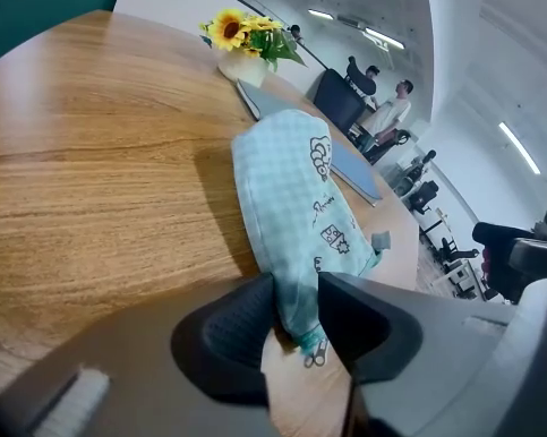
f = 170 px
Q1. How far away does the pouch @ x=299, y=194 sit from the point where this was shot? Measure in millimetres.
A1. Roughly 120 mm from the viewpoint.

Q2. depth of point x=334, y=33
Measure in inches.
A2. It's about 112 in away.

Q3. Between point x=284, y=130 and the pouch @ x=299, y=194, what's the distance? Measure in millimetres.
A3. 54 mm or so.

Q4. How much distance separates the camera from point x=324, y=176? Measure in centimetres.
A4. Roughly 14 cm.

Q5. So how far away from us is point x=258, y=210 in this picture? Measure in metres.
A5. Looks like 0.11 m.

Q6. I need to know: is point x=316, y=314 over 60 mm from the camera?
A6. yes

